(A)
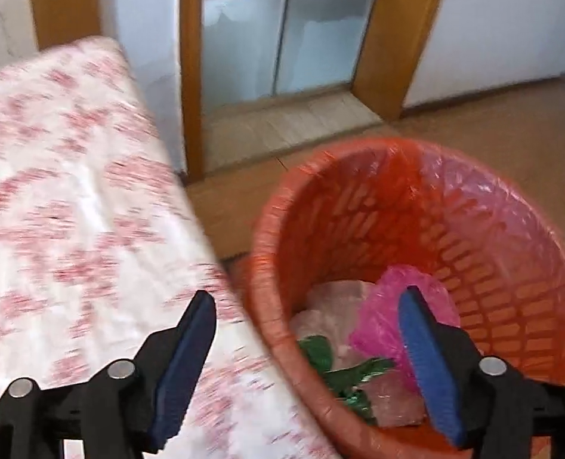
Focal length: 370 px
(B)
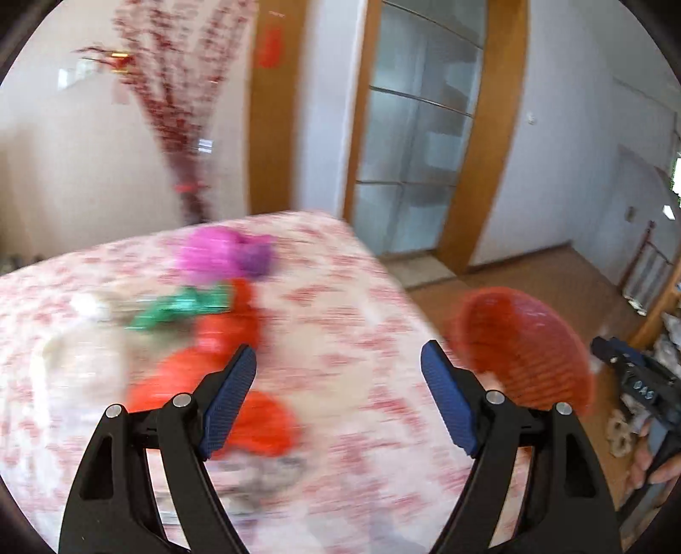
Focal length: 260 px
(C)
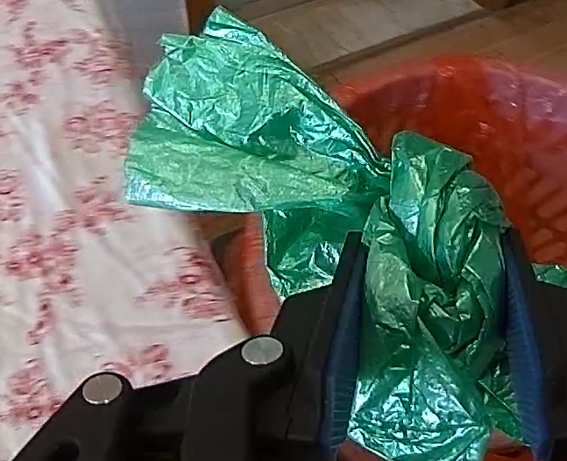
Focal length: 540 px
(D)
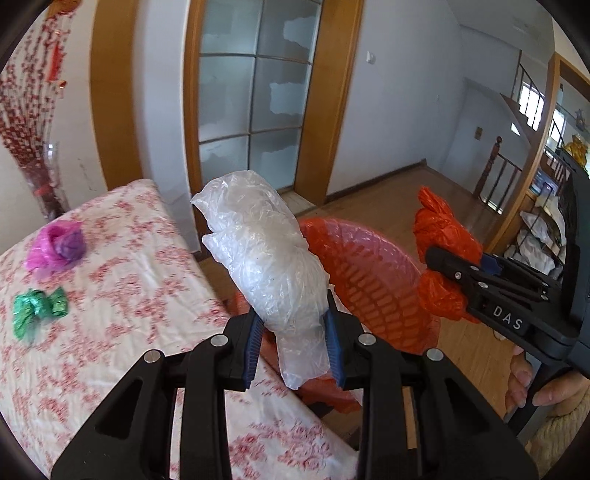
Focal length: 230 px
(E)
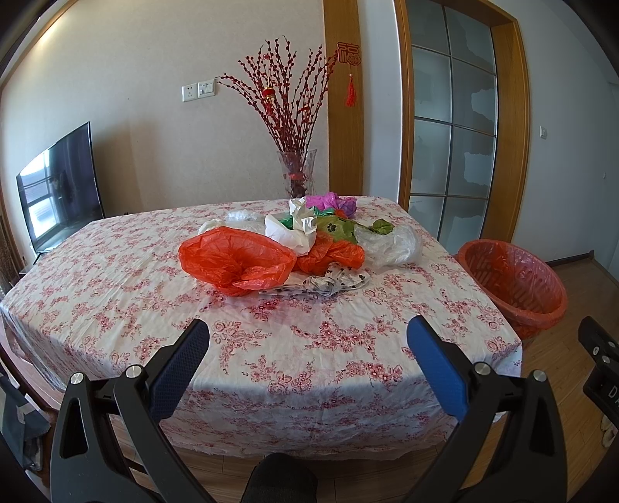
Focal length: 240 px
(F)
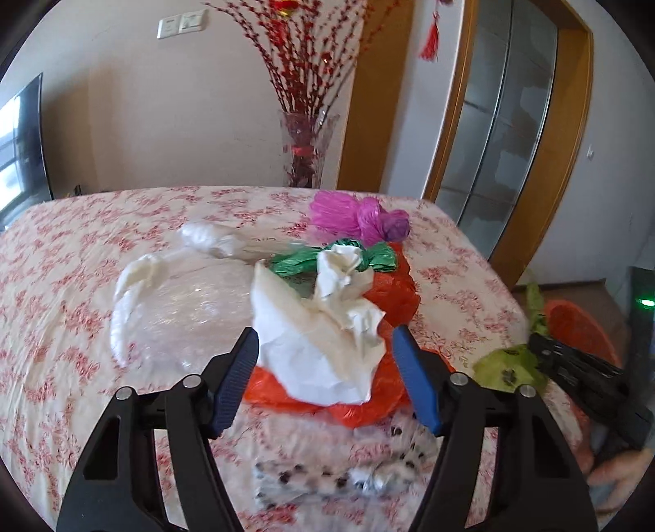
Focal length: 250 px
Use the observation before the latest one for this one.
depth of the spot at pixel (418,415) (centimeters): 25.7
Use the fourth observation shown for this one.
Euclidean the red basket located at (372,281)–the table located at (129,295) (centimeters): 39.2
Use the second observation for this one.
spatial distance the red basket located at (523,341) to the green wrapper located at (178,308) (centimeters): 55.4
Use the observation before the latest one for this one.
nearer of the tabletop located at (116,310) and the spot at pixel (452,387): spot at pixel (452,387)
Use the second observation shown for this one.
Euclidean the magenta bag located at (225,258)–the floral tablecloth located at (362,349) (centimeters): 19.8
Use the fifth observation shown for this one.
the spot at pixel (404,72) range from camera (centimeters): 82.4
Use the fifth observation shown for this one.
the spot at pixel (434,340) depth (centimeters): 8.3
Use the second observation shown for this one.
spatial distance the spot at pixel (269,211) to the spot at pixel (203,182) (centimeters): 41.7
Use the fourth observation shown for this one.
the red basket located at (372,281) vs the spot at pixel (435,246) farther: red basket located at (372,281)
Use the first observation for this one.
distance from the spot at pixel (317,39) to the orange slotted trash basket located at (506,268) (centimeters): 140.3
